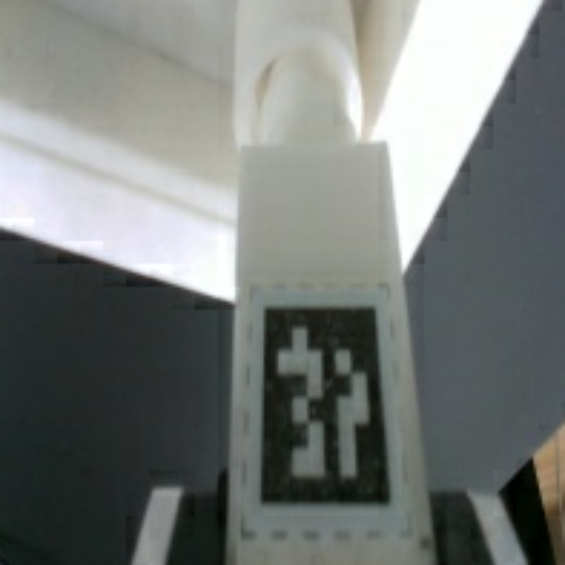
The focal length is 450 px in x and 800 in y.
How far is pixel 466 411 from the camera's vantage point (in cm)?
24.5

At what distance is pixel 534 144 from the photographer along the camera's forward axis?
161 millimetres

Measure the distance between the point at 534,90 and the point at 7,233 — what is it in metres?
0.192

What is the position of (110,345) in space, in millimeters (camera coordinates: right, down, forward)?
(-79, 16, 209)

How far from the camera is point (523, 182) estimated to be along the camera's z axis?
16.9cm

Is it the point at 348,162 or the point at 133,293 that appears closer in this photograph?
the point at 348,162

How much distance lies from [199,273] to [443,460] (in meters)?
0.188

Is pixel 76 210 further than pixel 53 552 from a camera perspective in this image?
No

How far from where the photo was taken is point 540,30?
14.0 cm

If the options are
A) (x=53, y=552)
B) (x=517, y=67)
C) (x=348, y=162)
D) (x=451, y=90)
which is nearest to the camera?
(x=348, y=162)

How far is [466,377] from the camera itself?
0.230 m

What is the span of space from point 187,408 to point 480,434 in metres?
0.165

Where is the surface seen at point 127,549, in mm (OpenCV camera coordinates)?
(-108, 105, 321)

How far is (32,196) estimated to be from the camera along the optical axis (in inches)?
4.95

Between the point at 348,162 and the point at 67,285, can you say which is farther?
the point at 67,285

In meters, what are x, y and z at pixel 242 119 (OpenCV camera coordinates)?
(-0.010, -0.023, 0.114)

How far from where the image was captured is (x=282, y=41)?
10.4 centimetres

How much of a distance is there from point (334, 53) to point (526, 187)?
0.104 m

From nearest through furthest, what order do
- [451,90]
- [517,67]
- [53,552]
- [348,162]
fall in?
[348,162] < [451,90] < [517,67] < [53,552]

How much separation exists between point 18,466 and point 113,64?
19.0cm

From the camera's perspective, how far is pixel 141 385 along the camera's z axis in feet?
0.741

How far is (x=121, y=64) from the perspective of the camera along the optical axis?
131 millimetres

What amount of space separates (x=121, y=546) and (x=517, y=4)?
1.004ft
